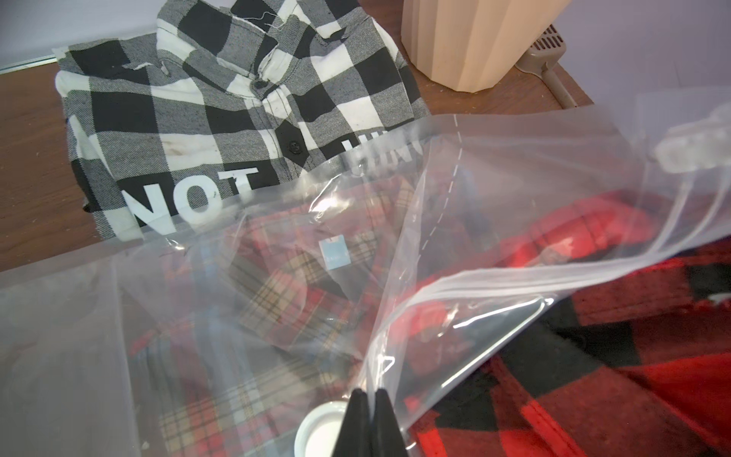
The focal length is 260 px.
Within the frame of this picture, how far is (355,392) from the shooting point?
0.080m

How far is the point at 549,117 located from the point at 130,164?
0.459 m

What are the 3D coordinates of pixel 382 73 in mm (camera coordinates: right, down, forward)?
(17, -162, 260)

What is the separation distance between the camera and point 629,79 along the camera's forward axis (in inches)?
14.42

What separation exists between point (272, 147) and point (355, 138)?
7.7cm

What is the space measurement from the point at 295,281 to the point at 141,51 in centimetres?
24.8

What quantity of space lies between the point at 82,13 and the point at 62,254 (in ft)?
0.761

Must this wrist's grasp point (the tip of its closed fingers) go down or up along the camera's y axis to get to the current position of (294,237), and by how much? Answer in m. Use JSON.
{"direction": "up", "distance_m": 0.055}

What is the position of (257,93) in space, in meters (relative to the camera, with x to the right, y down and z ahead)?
(-0.107, -0.140, 0.253)

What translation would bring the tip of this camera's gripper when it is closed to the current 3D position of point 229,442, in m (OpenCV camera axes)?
(-0.093, 0.075, 0.078)

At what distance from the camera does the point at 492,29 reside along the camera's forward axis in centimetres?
25.3

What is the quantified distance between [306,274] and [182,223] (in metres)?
0.101

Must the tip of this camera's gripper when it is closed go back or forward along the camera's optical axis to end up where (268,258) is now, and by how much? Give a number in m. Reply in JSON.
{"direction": "forward", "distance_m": 0.110}

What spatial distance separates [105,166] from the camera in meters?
0.187

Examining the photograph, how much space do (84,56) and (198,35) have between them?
94mm

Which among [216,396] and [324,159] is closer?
[216,396]

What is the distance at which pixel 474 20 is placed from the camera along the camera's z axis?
0.823 ft

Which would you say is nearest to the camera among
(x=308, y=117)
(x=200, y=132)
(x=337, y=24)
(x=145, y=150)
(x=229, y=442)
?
(x=229, y=442)

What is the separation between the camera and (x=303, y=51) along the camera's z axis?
26.7cm

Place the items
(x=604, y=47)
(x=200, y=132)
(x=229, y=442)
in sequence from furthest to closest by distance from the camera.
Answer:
(x=604, y=47)
(x=200, y=132)
(x=229, y=442)

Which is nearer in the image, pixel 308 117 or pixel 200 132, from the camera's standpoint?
pixel 200 132

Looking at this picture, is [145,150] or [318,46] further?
[318,46]

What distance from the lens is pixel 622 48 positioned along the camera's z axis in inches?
14.19

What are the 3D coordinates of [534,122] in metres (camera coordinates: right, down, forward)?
(0.222, -0.150, 0.336)

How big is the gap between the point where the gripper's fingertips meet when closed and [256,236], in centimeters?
15.3

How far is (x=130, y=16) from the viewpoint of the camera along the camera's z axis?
0.898 feet

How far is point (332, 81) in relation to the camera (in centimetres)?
26.1
